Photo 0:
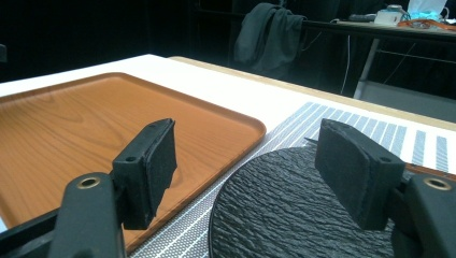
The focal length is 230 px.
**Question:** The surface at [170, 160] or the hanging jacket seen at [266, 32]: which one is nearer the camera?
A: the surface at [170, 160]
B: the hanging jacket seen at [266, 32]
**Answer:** A

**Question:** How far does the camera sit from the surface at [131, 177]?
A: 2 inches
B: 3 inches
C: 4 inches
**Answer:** B

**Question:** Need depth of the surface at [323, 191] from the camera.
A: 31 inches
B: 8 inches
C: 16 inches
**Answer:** B

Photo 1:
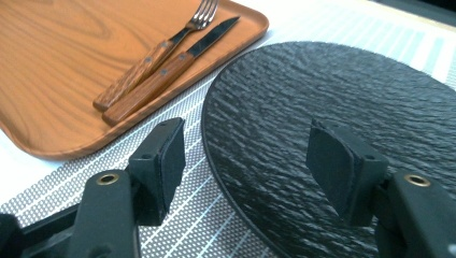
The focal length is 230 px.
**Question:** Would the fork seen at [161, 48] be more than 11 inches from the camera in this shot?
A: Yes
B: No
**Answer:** B

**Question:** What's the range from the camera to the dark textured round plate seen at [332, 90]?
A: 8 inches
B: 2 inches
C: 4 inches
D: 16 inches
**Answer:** A

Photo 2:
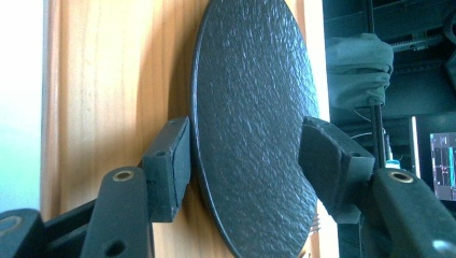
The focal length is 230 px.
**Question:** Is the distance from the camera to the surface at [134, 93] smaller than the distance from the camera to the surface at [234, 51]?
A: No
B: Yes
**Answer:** B

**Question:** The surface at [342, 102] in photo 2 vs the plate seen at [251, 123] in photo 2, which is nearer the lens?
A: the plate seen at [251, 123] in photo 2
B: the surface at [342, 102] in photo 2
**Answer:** A

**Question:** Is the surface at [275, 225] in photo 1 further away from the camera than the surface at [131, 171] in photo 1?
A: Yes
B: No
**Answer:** A

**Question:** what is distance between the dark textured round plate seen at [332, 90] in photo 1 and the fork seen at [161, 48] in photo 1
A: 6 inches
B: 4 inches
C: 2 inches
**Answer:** A

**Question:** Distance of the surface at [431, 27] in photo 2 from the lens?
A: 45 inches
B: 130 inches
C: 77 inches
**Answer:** A

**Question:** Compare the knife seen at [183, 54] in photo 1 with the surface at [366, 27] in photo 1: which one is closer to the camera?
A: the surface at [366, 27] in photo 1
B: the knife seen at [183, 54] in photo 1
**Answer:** B

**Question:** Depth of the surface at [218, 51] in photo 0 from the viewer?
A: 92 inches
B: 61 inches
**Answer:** B

